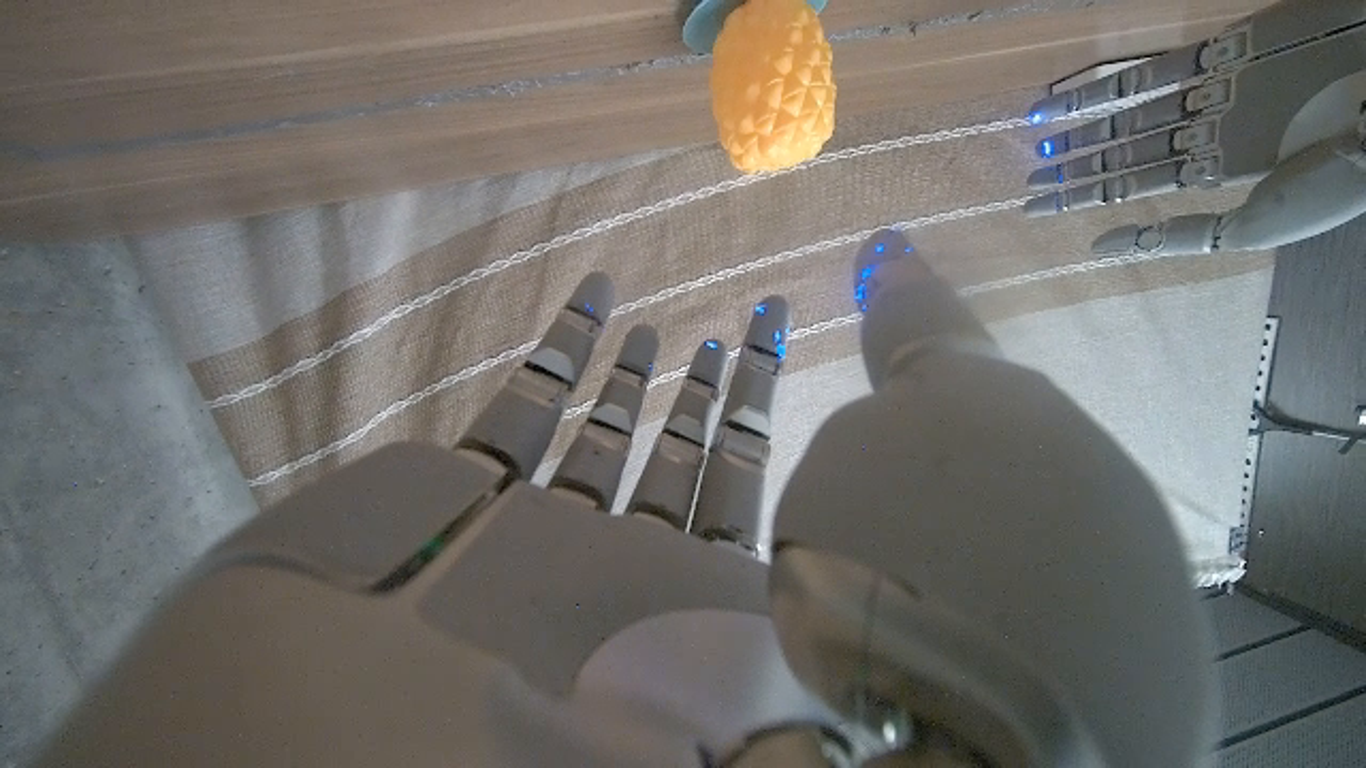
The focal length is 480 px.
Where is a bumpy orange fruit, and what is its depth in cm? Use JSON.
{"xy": [769, 97], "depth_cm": 29.7}
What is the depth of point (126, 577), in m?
0.531
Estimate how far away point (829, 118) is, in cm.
31.6
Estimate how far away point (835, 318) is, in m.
0.696
